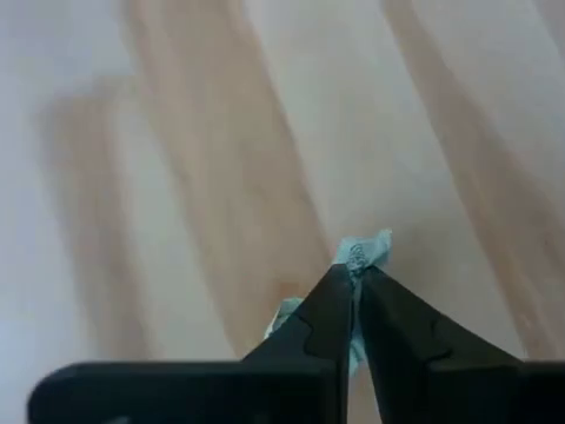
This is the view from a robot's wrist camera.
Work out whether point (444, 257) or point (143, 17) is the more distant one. Point (143, 17)
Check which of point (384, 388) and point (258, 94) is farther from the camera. Point (258, 94)
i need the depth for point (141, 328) 13.2 centimetres
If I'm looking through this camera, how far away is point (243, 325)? 12.6 centimetres
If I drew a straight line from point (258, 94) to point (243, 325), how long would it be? 7.8 centimetres
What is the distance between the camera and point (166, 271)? 13.3 centimetres
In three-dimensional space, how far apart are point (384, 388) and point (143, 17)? 14.7 centimetres
